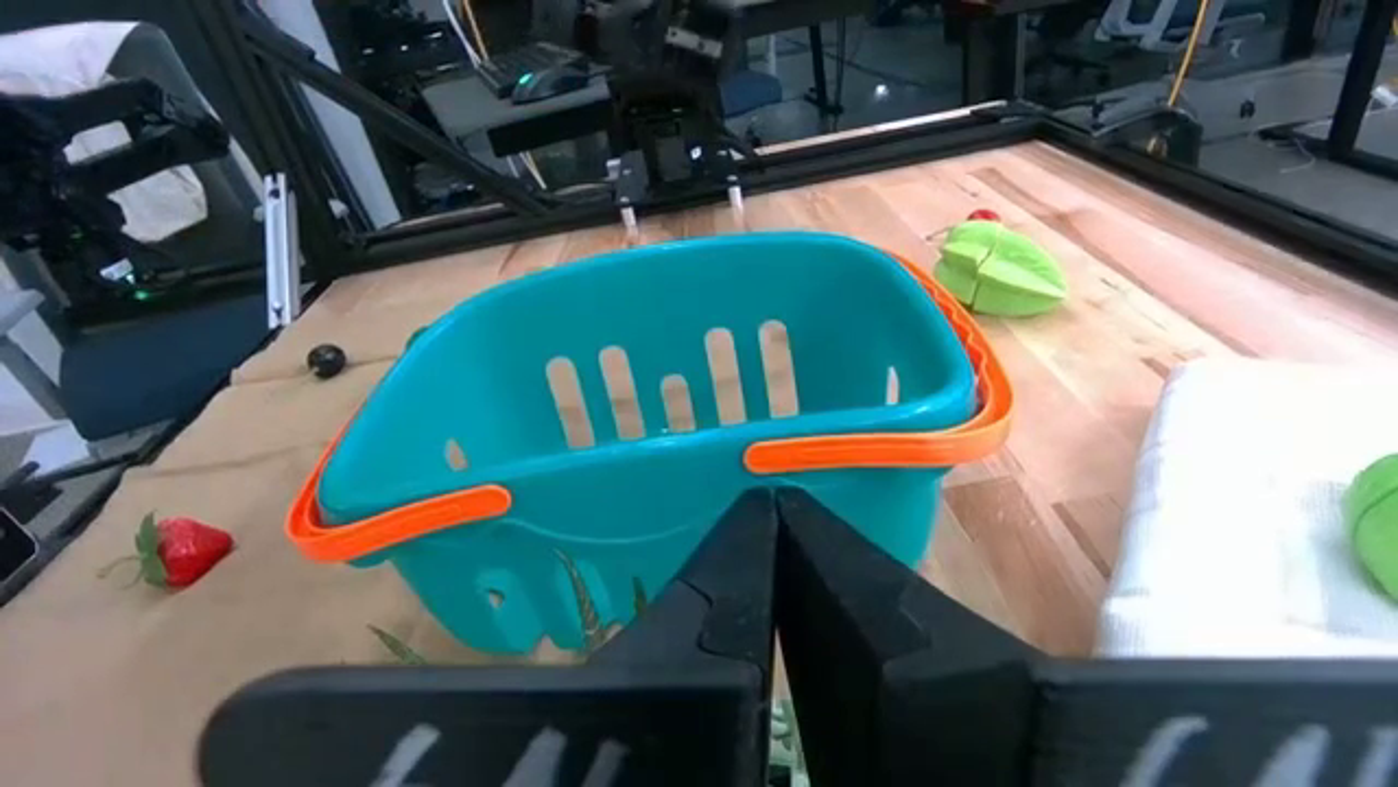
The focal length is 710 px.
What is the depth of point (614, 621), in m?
0.254
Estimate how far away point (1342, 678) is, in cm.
3.5
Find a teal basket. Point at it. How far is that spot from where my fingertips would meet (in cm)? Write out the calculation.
Where the fingertips would meet: at (782, 515), depth: about 10.9 cm
Teal basket: at (468, 488), depth: about 19.9 cm
Forward = object depth - fingertip depth = 19.9 - 10.9 = 9.0 cm
Right of the fingertips: about -7.9 cm
Down from the fingertips: about 0.8 cm
Distance = sqrt(forward^2 + right^2 + down^2) = sqrt(9.0^2 + (-7.9)^2 + 0.8^2) = 12.0 cm
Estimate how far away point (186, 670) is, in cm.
29.2
